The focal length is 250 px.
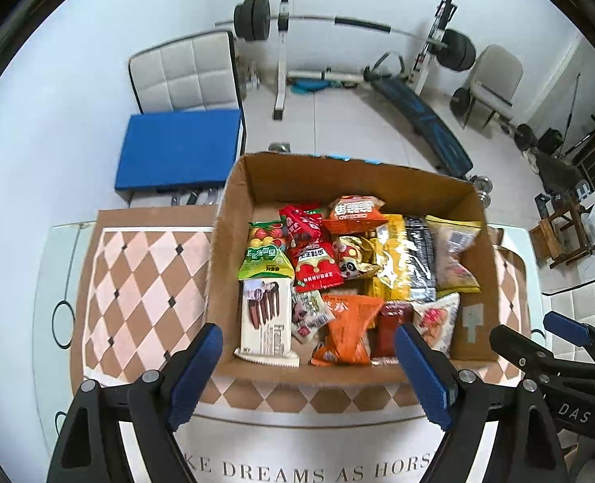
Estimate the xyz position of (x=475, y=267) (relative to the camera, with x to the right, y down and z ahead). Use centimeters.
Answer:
(24.8, 3.3, 27.8)

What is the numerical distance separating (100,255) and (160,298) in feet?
0.573

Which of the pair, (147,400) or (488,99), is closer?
(147,400)

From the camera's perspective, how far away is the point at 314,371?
243 millimetres

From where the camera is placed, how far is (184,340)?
307mm

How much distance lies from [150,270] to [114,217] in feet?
0.527

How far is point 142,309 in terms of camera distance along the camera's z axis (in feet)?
1.052

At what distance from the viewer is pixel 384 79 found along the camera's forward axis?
141.9 cm

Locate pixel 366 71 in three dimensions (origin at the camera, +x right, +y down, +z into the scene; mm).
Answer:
(497, -1285, 1476)

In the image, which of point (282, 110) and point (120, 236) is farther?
point (282, 110)

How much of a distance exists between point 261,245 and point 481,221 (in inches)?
12.02

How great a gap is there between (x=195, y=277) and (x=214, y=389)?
16.4 cm

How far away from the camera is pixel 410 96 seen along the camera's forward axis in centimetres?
137.6

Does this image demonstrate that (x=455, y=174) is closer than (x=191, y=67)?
No

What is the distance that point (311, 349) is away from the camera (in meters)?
0.299

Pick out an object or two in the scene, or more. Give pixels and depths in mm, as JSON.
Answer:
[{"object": "white chocolate-biscuit pack", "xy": [265, 321], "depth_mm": 282}, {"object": "green candy bag", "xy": [265, 250], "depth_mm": 306}, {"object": "chequered mat", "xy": [137, 276], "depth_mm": 341}, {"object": "orange pouch", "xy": [343, 325], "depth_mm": 277}, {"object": "cardboard box", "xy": [445, 184], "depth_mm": 295}]

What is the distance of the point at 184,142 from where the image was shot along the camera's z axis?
0.710 meters

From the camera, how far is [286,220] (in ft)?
1.080
